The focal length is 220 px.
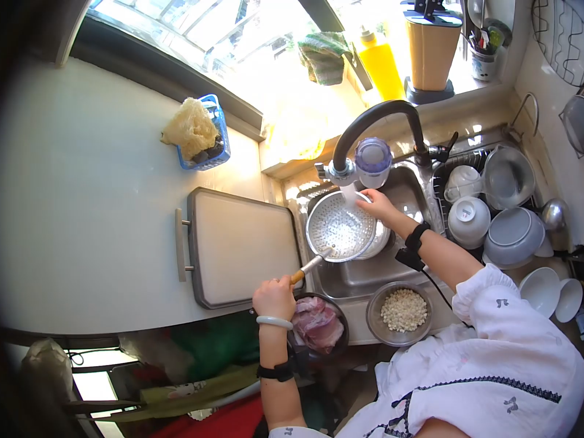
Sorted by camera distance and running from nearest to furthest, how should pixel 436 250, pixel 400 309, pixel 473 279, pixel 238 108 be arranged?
pixel 473 279
pixel 436 250
pixel 400 309
pixel 238 108

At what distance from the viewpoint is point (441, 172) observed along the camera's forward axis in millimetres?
510

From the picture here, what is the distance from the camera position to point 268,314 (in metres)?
0.383

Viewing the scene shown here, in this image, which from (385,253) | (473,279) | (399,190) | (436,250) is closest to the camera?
(473,279)

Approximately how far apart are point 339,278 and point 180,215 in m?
0.572

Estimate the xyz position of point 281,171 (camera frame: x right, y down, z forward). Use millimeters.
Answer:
(-35, -156, 725)

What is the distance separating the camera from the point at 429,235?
371 mm

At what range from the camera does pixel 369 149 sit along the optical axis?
1.108 feet

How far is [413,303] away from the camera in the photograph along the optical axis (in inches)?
18.47

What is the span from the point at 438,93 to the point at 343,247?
474 mm

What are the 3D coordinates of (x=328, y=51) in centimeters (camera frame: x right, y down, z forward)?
(5.4, -29.1, 30.6)

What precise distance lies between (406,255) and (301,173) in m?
0.428

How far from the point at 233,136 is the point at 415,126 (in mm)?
550

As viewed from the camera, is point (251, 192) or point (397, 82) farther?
point (251, 192)

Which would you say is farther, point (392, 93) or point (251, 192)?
point (251, 192)

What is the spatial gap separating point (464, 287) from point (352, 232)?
1.070 ft

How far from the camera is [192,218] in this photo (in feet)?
1.440

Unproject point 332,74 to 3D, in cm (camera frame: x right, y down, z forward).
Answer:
(7.3, -28.9, 37.3)

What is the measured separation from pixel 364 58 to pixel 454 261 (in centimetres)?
43.5

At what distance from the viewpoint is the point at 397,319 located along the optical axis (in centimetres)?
49.6

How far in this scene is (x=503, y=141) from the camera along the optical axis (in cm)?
37.1

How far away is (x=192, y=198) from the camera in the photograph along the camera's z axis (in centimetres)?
45.5

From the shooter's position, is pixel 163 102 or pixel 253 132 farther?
pixel 253 132
